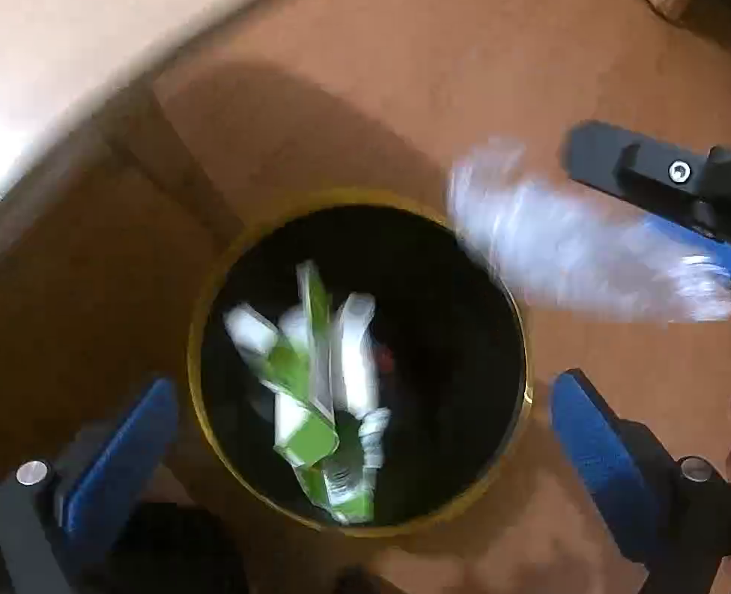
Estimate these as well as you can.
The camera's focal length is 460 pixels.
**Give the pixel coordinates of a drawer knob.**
There isn't a drawer knob in this view.

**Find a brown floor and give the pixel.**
column 507, row 60

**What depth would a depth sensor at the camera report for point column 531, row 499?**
Maybe 604 millimeters.

